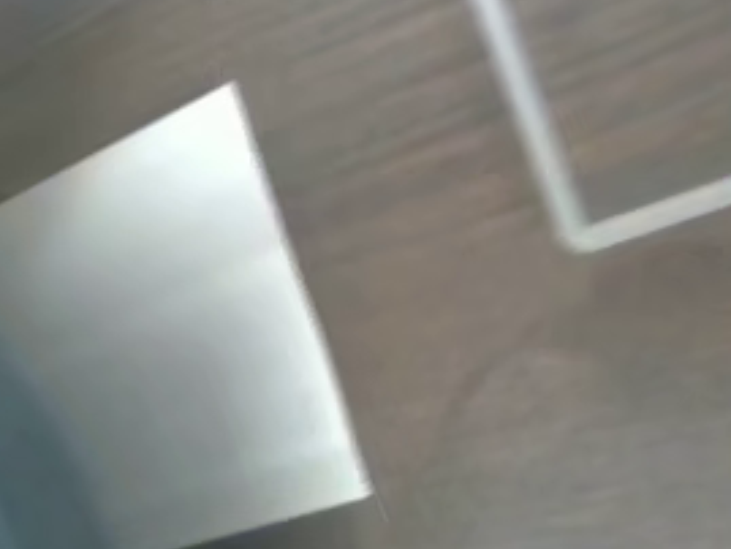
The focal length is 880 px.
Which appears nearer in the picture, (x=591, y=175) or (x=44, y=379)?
(x=591, y=175)

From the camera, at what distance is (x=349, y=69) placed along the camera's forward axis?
5.87 inches

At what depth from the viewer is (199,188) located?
155 mm

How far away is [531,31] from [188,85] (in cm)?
5.8

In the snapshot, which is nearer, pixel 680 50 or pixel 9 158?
pixel 680 50

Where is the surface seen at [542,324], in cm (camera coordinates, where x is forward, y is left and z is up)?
(13.9, -2.5, -0.8)

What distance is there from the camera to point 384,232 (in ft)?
0.48

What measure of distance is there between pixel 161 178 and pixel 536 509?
0.274ft

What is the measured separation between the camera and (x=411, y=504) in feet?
0.47

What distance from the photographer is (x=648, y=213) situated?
13.6cm

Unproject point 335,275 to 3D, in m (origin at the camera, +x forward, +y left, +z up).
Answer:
(0.147, 0.006, 0.000)

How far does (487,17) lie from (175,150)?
56 millimetres

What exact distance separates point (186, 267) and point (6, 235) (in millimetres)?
40

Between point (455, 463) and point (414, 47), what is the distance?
66 mm

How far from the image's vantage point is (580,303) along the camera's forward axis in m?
0.14

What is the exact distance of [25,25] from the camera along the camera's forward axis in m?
0.17

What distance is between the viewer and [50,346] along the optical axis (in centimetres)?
16.1

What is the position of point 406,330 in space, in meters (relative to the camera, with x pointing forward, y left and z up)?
(0.144, -0.006, -0.009)

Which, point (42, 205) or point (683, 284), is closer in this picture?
point (683, 284)

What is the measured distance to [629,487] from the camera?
0.441 feet

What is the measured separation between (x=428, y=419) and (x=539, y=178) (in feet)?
0.13
